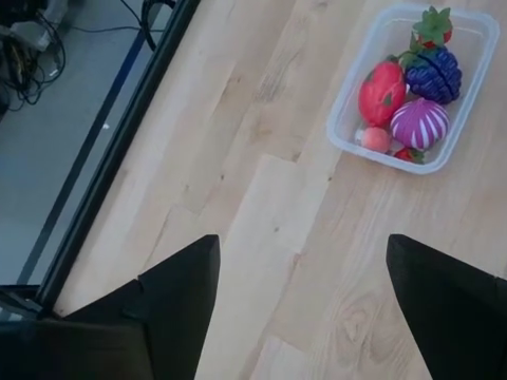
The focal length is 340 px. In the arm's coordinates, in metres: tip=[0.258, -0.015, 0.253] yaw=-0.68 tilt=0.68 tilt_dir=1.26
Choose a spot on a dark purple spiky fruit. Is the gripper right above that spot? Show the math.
Dark purple spiky fruit: pixel (433, 75)
Spot straight below the gripper: (358, 277)
Error right in the image ≈ 0.087 m
Error up in the image ≈ 0.186 m
Image right, in the arm's axes = (cos(yaw), sin(yaw)) = (cos(-0.68), sin(-0.68)) = (0.778, -0.629)
Image up, in the arm's axes = (-sin(yaw), cos(yaw)) = (0.629, 0.778)
Move = error right · image right + error up · image up = 0.087 · (0.778, -0.629) + 0.186 · (0.629, 0.778) = (0.185, 0.090) m
Goal = tip + move = (0.258, -0.015) + (0.185, 0.090) = (0.443, 0.075) m
Length of the move = √(0.185² + 0.090²) = 0.206 m
Lined up (within 0.02 m)? 0.206 ≥ 0.02, so no
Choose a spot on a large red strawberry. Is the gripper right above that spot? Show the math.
Large red strawberry: pixel (383, 88)
Spot straight below the gripper: (358, 277)
Error right in the image ≈ 0.041 m
Error up in the image ≈ 0.185 m
Image right, in the arm's axes = (cos(yaw), sin(yaw)) = (cos(-0.68), sin(-0.68)) = (0.778, -0.629)
Image up, in the arm's axes = (-sin(yaw), cos(yaw)) = (0.629, 0.778)
Move = error right · image right + error up · image up = 0.041 · (0.778, -0.629) + 0.185 · (0.629, 0.778) = (0.148, 0.118) m
Goal = tip + move = (0.258, -0.015) + (0.148, 0.118) = (0.406, 0.103) m
Length of the move = √(0.148² + 0.118²) = 0.189 m
Lined up (within 0.02 m)? 0.189 ≥ 0.02, so no
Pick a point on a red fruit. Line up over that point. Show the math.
Red fruit: pixel (376, 140)
Spot straight below the gripper: (358, 277)
Error right in the image ≈ 0.029 m
Error up in the image ≈ 0.137 m
Image right, in the arm's axes = (cos(yaw), sin(yaw)) = (cos(-0.68), sin(-0.68)) = (0.778, -0.629)
Image up, in the arm's axes = (-sin(yaw), cos(yaw)) = (0.629, 0.778)
Move = error right · image right + error up · image up = 0.029 · (0.778, -0.629) + 0.137 · (0.629, 0.778) = (0.109, 0.088) m
Goal = tip + move = (0.258, -0.015) + (0.109, 0.088) = (0.367, 0.073) m
Length of the move = √(0.109² + 0.088²) = 0.140 m
Lined up already (within 0.02 m)? 0.140 ≥ 0.02, so no
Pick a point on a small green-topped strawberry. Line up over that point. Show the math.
Small green-topped strawberry: pixel (433, 30)
Spot straight below the gripper: (358, 277)
Error right in the image ≈ 0.092 m
Error up in the image ≈ 0.228 m
Image right, in the arm's axes = (cos(yaw), sin(yaw)) = (cos(-0.68), sin(-0.68)) = (0.778, -0.629)
Image up, in the arm's axes = (-sin(yaw), cos(yaw)) = (0.629, 0.778)
Move = error right · image right + error up · image up = 0.092 · (0.778, -0.629) + 0.228 · (0.629, 0.778) = (0.215, 0.120) m
Goal = tip + move = (0.258, -0.015) + (0.215, 0.120) = (0.473, 0.105) m
Length of the move = √(0.215² + 0.120²) = 0.246 m
Lined up already (within 0.02 m)? 0.246 ≥ 0.02, so no
